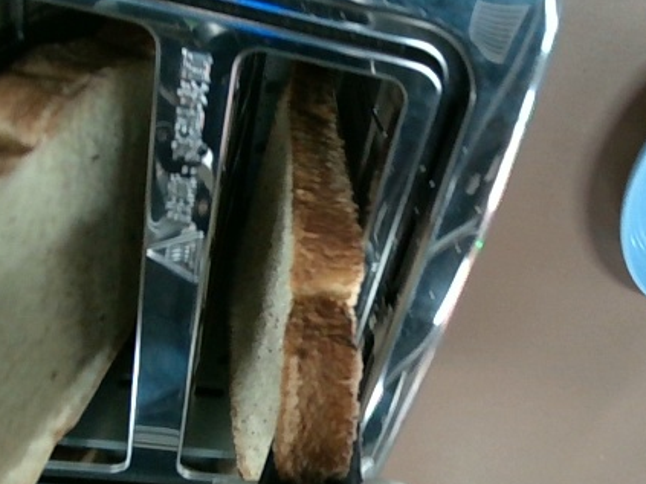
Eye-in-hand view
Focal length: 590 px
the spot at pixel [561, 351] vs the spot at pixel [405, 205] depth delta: 27.9 cm
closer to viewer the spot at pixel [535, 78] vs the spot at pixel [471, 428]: The spot at pixel [535, 78]
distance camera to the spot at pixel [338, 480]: 12.9 cm
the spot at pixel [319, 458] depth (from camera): 12.7 cm
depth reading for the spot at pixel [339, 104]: 16.3 cm
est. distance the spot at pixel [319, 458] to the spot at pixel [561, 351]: 34.4 cm
